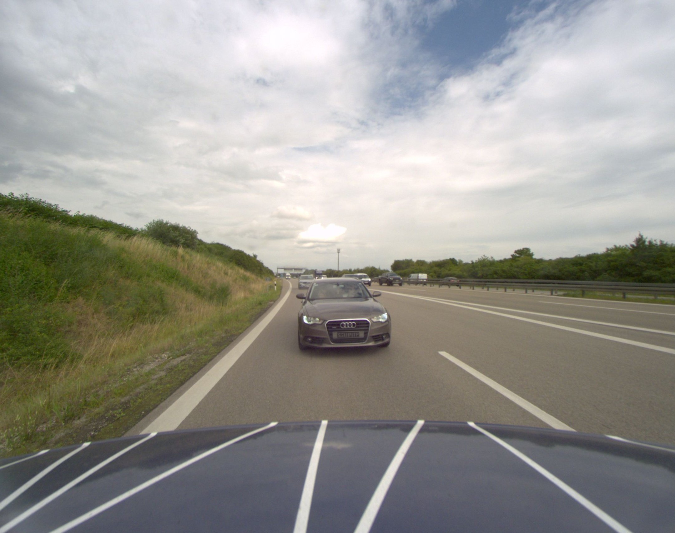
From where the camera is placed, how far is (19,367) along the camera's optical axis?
16.6 feet

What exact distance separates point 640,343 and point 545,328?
1941 mm

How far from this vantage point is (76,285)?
8566mm

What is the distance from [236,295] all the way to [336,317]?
19795mm

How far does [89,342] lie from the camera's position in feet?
23.5

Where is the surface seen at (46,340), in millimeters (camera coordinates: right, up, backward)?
(-6380, -1618, -5863)

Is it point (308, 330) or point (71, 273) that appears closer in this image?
point (308, 330)

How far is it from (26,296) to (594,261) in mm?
49059

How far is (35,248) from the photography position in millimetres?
9100

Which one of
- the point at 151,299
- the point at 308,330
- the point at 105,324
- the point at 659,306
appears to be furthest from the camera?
the point at 659,306

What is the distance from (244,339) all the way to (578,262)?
45.6 meters

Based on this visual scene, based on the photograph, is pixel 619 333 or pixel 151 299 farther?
pixel 151 299

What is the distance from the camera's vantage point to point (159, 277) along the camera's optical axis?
15256 mm

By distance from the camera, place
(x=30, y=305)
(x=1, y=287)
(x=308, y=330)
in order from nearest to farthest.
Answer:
(x=308, y=330), (x=1, y=287), (x=30, y=305)

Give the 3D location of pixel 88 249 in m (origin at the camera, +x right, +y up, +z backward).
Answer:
(-11.04, 0.76, -12.08)

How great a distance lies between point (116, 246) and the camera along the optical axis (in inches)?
648

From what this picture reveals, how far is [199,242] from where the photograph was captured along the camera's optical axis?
168 ft

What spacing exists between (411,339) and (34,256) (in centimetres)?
1193

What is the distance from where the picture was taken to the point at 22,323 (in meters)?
5.55

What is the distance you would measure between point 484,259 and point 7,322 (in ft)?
277

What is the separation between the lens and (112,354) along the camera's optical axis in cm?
673

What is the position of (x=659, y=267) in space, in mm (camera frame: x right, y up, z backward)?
(31968, -213, -29936)

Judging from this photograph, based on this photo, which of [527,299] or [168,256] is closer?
[527,299]
